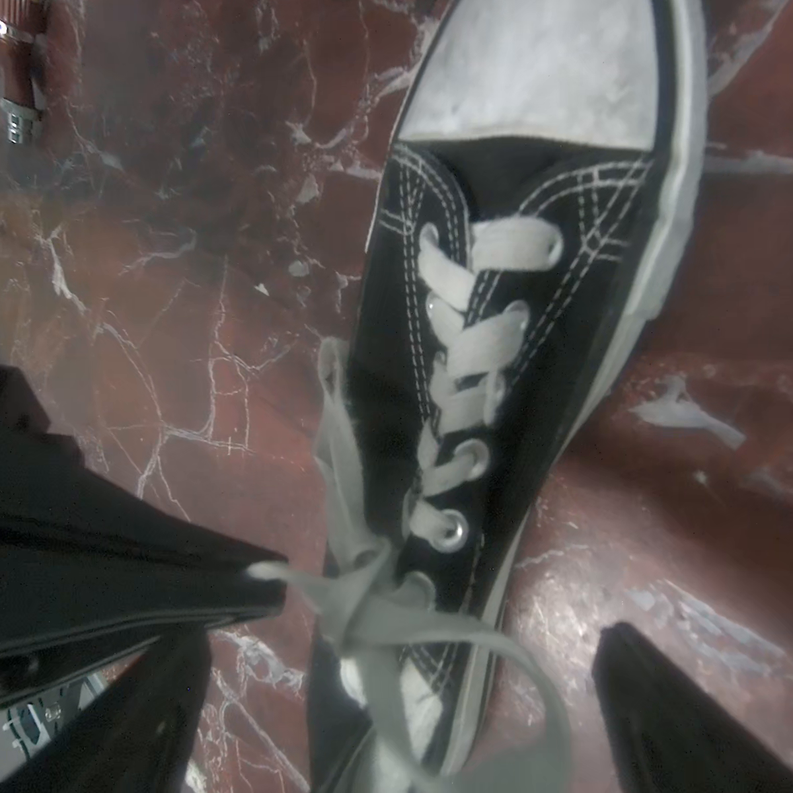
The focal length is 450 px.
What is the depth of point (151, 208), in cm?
27.4
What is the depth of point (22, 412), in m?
0.136
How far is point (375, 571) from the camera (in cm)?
10.7
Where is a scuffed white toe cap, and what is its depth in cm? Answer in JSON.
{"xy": [534, 67], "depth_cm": 9.9}
